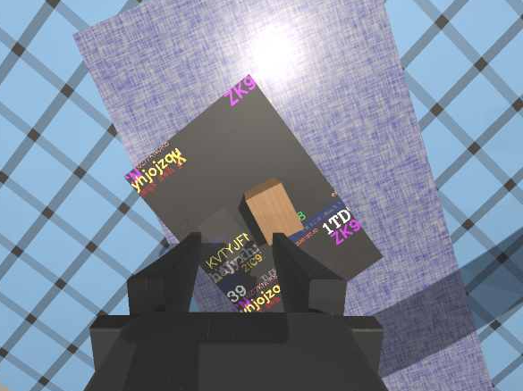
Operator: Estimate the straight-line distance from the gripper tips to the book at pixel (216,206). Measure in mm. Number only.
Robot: 81
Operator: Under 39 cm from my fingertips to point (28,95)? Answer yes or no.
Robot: yes
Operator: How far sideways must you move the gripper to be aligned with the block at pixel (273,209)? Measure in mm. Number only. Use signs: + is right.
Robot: +29
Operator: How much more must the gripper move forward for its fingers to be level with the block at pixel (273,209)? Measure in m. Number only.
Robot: 0.043
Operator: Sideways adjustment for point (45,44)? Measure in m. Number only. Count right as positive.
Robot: -0.175
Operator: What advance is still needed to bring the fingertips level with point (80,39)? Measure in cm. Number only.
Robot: 9.7
